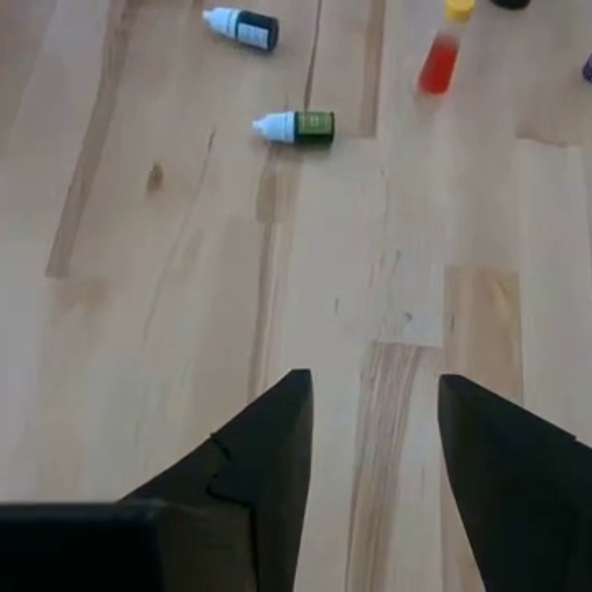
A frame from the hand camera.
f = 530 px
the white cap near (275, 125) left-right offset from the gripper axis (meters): left by 0.04
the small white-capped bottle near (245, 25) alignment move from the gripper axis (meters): left by 0.06; up by 0.10
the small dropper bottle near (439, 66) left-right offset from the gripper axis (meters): right by 0.06
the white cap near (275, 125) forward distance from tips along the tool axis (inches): 9
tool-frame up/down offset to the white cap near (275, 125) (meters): up by 0.05
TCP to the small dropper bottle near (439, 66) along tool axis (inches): 10
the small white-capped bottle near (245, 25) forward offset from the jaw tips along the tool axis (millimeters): 273
